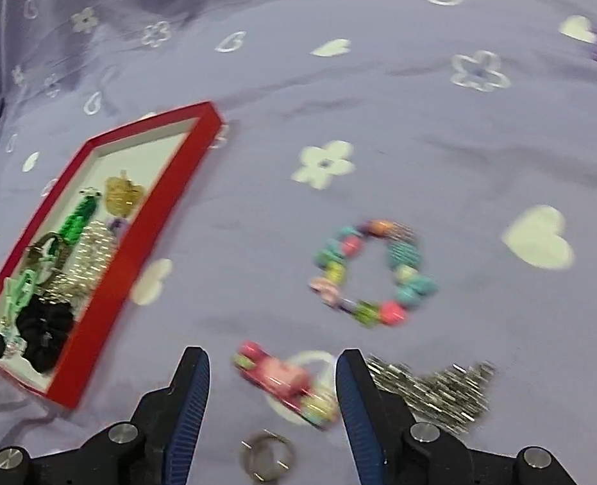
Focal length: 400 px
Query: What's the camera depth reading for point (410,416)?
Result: 8.6 cm
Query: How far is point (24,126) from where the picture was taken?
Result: 57.5 cm
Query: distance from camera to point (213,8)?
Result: 45.0 cm
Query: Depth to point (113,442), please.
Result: 6.9 cm
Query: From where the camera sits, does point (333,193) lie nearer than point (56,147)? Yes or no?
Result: Yes
